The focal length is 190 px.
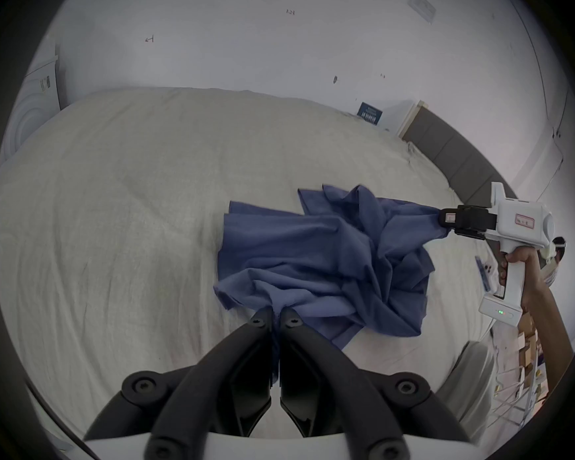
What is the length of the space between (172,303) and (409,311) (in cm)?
30.2

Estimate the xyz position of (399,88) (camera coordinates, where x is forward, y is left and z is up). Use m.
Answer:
(0.822, -0.726, 0.887)

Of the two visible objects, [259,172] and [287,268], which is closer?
[287,268]

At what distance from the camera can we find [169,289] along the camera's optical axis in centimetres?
17.7

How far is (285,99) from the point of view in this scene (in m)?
0.754

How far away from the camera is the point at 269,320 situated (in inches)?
3.66

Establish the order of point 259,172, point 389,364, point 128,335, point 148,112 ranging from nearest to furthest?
point 128,335 → point 389,364 → point 259,172 → point 148,112

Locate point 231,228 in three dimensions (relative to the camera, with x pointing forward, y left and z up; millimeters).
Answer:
(225, 69, 2)

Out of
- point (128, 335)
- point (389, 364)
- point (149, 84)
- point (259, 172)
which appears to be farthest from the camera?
point (149, 84)

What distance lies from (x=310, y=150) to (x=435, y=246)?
42.8 centimetres

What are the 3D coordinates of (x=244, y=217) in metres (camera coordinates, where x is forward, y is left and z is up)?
(0.245, 0.057, 0.017)

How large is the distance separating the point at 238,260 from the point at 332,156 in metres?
0.394

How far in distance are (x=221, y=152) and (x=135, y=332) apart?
341 mm

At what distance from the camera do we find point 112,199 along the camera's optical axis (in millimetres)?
204

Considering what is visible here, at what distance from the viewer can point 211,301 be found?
0.618ft

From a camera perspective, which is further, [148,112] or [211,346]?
[148,112]

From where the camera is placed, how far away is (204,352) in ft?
0.505

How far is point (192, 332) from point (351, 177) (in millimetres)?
450

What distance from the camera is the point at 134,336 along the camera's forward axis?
0.132 m

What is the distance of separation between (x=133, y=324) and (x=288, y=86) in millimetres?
1087

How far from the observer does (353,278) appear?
239mm

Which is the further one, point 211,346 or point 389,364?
point 389,364

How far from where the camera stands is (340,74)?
0.762 meters
